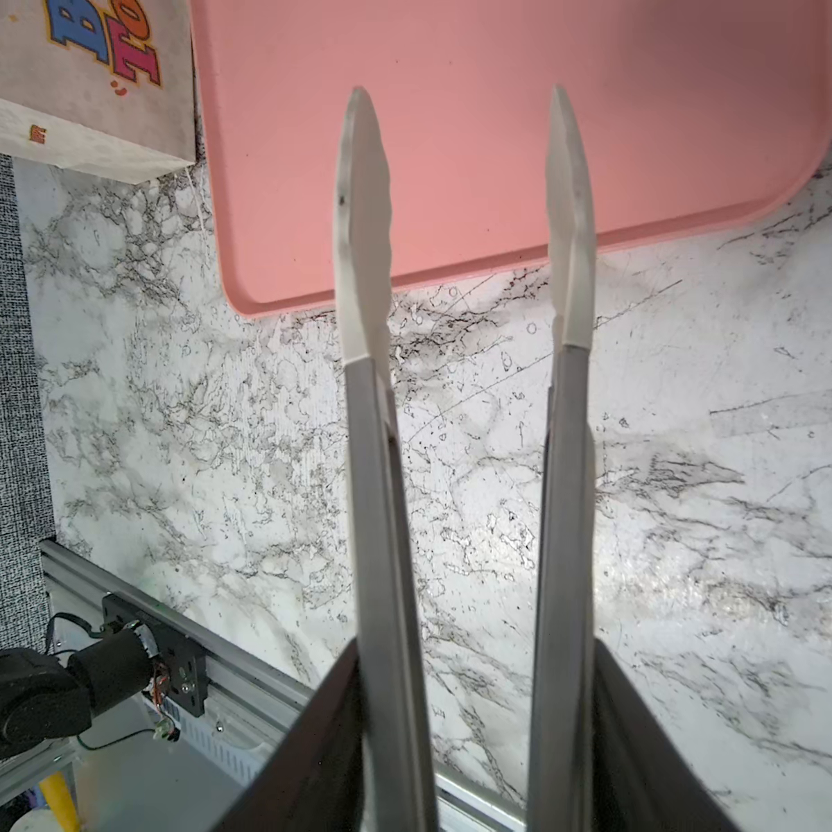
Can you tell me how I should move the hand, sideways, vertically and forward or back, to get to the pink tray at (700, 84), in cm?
9.5 cm right; 11.0 cm up; 16.5 cm forward
